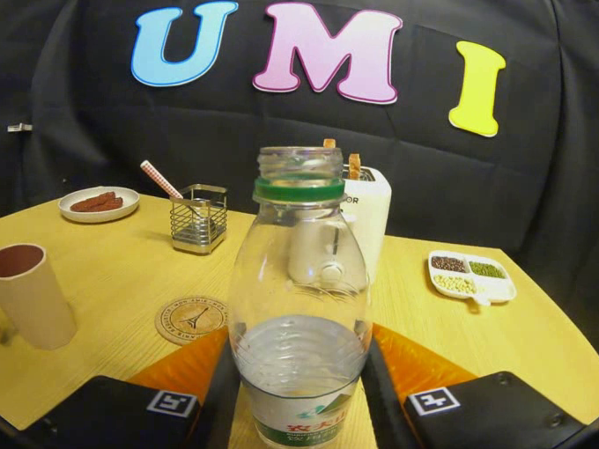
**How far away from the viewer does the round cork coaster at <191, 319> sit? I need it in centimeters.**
~27.0 centimeters

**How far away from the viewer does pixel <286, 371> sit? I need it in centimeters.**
~9.8 centimeters

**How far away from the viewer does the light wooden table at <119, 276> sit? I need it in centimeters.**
~32.5 centimeters

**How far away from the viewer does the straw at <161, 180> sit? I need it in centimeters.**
~37.1 centimeters

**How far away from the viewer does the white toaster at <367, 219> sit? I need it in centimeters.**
~32.4 centimeters

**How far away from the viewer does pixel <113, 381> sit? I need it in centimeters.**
~6.9 centimeters

